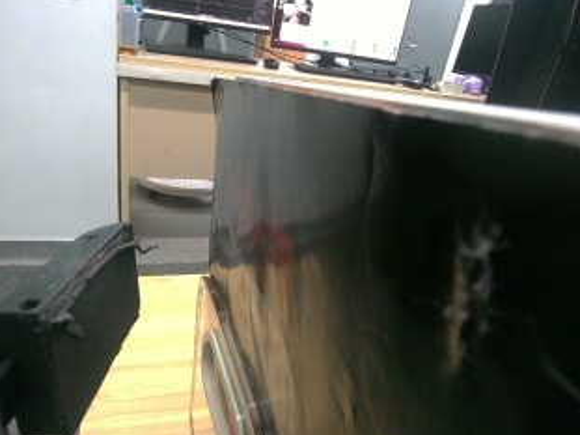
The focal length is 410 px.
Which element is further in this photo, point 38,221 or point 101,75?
point 38,221

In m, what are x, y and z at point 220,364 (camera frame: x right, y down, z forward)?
(-0.031, 0.067, 0.181)

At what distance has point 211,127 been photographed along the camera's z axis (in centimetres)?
145.9

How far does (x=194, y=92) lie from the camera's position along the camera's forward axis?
1.378 m

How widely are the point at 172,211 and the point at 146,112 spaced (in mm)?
653

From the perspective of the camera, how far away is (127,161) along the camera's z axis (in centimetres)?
140.1

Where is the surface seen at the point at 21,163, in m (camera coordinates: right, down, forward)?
(-0.894, -0.181, 1.280)

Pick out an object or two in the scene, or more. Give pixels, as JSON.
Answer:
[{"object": "glossy dark cover", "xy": [426, 275]}]

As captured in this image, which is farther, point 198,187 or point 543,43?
point 198,187

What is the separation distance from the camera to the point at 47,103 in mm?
1233

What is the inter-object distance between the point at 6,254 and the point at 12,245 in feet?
0.139

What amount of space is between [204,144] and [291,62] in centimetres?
60.1

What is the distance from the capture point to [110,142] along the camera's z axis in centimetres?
134.9

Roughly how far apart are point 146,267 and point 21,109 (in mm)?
665

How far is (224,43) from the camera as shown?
173.6cm

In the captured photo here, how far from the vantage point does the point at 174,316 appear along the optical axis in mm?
403

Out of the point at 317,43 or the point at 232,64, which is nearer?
the point at 232,64

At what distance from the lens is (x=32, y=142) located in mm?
1266
